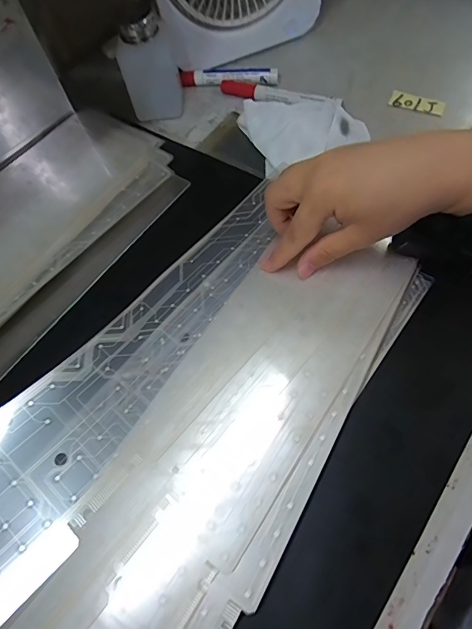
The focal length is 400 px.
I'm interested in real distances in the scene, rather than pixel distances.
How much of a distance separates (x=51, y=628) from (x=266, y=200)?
326mm

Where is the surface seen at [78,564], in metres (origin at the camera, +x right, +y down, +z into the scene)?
(-0.102, 0.162, 0.261)

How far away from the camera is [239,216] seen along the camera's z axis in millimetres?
378

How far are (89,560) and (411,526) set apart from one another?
0.685ft

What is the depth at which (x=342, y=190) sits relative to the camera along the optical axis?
0.277 meters

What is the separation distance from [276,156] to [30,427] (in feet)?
1.072

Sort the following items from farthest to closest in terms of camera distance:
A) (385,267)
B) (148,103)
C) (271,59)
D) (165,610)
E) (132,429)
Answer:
(271,59) → (148,103) → (385,267) → (132,429) → (165,610)

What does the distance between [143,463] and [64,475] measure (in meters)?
0.056

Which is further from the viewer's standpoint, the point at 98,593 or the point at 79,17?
the point at 79,17

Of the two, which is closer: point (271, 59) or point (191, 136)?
point (191, 136)

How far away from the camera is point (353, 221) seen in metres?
0.290

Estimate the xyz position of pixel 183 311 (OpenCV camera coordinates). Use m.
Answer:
(-0.043, -0.003, 0.336)

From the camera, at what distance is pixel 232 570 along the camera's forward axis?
249 mm

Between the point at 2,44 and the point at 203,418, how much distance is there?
37.9 cm

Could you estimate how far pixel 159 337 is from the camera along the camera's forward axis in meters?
0.327

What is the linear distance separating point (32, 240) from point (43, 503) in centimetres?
22.9

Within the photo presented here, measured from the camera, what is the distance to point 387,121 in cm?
42.5

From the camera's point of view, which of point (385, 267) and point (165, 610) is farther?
point (385, 267)

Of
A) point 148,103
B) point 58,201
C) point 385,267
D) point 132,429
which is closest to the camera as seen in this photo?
point 132,429

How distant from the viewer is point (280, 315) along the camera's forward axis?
322mm

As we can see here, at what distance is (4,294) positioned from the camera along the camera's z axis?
0.350 metres

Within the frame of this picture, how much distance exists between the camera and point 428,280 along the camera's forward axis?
1.102ft

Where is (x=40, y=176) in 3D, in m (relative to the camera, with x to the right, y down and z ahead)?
(-0.201, -0.141, 0.414)
